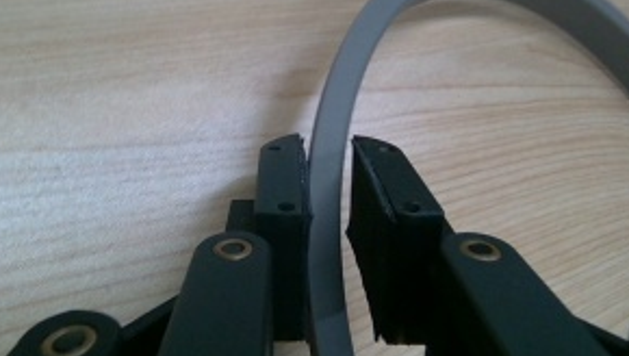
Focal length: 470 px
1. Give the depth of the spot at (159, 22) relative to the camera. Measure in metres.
Roughly 0.114 metres
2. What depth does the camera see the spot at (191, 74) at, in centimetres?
Roughly 11.4 centimetres
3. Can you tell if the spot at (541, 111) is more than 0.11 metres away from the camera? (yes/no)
Yes
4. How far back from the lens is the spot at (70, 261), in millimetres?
Roughly 91 millimetres
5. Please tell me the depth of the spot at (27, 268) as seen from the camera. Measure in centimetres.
Roughly 8.8 centimetres
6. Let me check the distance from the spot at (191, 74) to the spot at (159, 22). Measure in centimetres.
Roughly 1.6 centimetres
